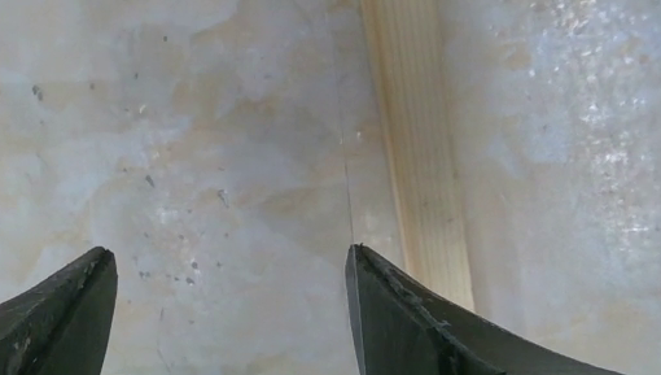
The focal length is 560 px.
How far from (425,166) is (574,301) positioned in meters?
0.062

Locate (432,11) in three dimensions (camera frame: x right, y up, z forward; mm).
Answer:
(29, 51, 168)

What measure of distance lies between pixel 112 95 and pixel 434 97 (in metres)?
0.113

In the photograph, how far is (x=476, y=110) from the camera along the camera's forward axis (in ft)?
0.575

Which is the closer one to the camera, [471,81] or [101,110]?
[471,81]

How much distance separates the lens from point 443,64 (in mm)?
172

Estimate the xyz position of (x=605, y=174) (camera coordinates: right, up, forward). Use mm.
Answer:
(78, 4, 174)

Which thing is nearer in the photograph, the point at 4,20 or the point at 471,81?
the point at 471,81

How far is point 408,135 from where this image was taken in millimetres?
181

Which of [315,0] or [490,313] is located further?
[490,313]

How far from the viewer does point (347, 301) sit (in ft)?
0.669

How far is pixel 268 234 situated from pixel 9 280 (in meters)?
0.130

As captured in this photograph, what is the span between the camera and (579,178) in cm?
17.6

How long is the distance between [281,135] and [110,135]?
67 millimetres

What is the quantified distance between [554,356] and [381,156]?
106mm

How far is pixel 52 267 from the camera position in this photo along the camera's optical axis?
22.8cm

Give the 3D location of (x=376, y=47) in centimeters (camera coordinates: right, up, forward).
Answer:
(1.3, 4.3, 17.4)

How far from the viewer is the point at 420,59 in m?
0.173

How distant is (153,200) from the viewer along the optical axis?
207 millimetres

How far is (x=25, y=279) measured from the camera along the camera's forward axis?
23.4cm

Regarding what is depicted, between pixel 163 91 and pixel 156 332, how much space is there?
0.334 feet
